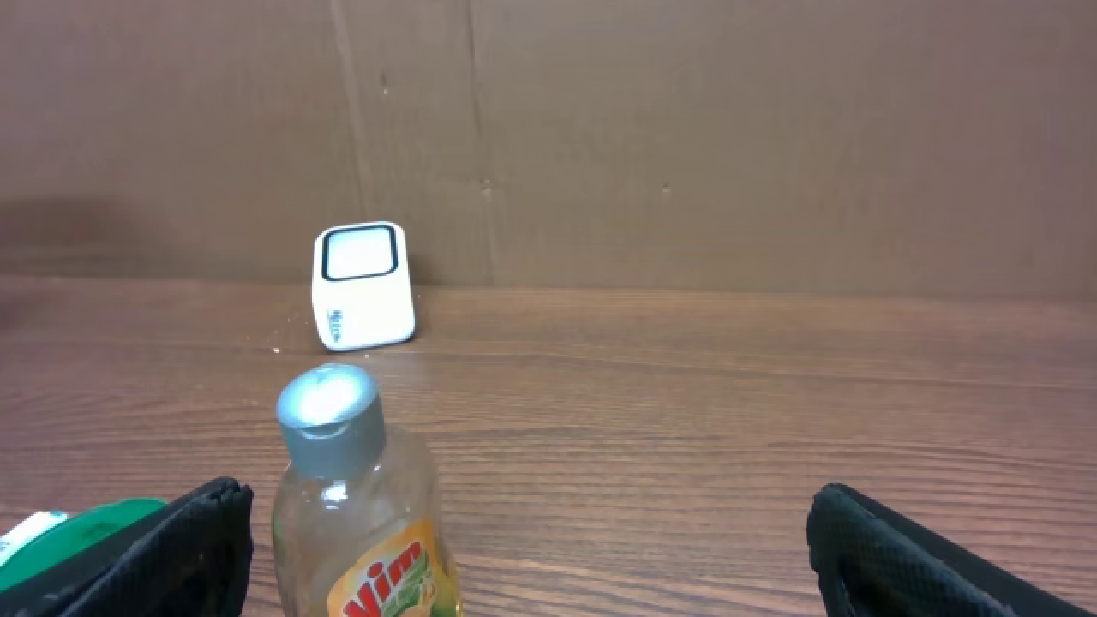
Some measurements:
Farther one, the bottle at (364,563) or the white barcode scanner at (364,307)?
The white barcode scanner.

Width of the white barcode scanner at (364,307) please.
86 millimeters.

